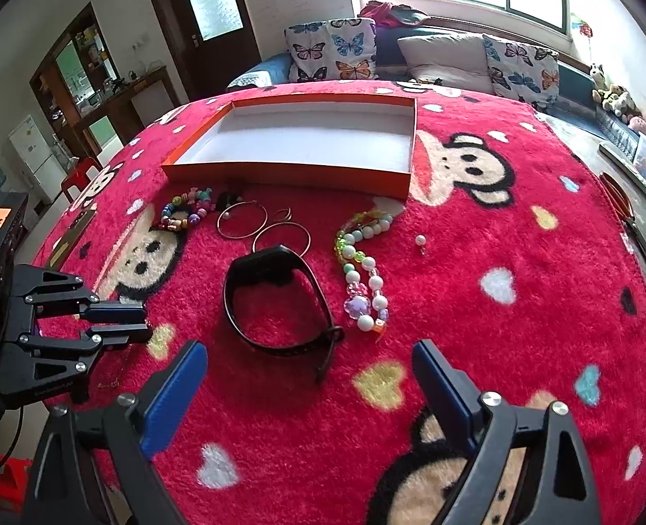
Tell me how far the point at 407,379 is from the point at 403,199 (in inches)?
6.19

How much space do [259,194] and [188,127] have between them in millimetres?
340

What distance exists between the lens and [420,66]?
50.75 inches

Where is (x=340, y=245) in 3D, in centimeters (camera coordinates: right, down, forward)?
(1.3, -1.3, 20.1)

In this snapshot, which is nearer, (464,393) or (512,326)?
(464,393)

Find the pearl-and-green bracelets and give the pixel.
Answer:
(363, 267)

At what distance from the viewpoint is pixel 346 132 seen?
31.3cm

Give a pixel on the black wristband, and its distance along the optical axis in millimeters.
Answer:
[277, 298], 185 millimeters

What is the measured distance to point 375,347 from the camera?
0.155 meters

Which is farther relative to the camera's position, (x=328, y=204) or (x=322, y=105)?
(x=322, y=105)

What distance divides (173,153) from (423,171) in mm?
313

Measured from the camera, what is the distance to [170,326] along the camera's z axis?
18.2cm

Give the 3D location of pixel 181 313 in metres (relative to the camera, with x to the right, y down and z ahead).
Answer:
(-0.110, 0.040, 0.187)

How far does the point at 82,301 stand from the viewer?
0.151m

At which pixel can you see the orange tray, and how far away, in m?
(294, 175), 0.247 m

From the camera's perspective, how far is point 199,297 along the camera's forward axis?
19.4 cm

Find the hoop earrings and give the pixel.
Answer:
(264, 228)

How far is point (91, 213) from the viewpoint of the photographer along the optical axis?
31.6 centimetres

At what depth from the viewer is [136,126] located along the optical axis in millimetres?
2226

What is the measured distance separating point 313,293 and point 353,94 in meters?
0.302

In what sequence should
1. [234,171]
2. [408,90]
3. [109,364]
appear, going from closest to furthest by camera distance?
[109,364], [234,171], [408,90]
